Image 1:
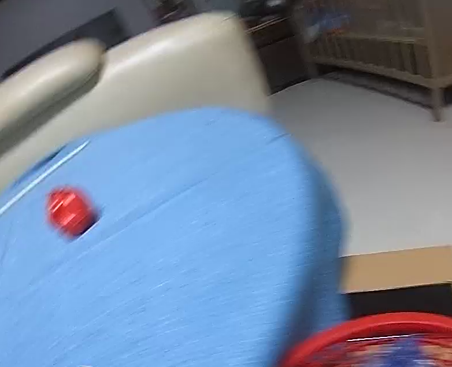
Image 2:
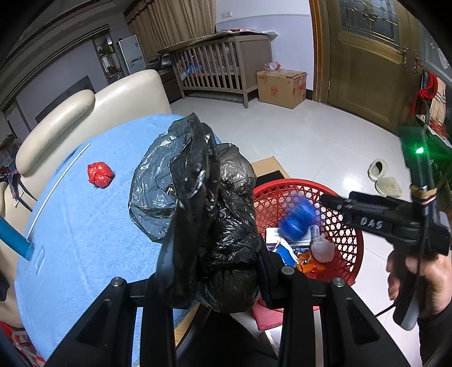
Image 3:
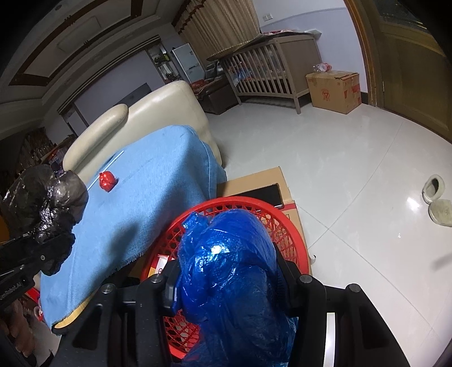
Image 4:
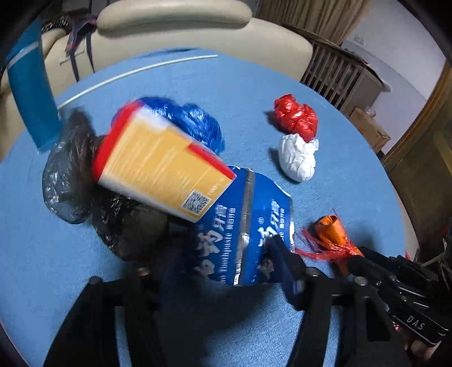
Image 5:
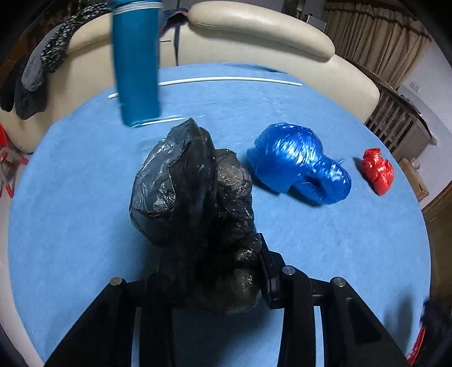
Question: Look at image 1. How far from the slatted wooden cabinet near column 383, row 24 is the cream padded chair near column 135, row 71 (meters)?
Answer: 1.49m.

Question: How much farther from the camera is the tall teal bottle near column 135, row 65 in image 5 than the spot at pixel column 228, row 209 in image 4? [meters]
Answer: 0.04m.

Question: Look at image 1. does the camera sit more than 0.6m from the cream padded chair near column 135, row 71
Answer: Yes.

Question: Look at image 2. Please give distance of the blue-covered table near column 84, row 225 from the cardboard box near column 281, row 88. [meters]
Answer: 1.96m.

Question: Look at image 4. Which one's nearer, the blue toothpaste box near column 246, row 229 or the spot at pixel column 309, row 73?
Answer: The blue toothpaste box near column 246, row 229.

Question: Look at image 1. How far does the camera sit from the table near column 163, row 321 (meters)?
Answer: 0.24m.

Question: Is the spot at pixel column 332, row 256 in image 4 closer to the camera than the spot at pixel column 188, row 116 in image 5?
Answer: Yes.

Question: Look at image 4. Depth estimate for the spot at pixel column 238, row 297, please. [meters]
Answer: 0.12m.

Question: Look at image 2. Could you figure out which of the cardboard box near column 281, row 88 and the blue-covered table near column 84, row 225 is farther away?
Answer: The cardboard box.

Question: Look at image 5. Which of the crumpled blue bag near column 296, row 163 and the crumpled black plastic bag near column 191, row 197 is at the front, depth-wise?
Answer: The crumpled black plastic bag.

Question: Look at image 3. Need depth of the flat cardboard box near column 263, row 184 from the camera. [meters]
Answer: 0.45m.

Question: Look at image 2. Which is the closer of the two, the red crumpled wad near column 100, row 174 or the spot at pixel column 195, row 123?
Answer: The spot at pixel column 195, row 123.

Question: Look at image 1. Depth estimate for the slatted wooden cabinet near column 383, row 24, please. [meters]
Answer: 1.68m.

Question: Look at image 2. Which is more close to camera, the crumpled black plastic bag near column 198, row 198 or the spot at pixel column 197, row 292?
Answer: The crumpled black plastic bag near column 198, row 198.

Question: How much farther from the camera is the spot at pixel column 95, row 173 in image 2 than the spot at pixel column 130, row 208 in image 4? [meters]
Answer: 0.21m.

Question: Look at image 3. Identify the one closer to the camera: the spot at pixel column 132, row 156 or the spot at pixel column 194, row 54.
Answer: The spot at pixel column 132, row 156.

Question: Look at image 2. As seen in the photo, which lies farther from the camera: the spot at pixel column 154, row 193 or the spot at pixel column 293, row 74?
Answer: The spot at pixel column 293, row 74.

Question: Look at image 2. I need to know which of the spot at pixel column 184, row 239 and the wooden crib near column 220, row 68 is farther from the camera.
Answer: The wooden crib near column 220, row 68.

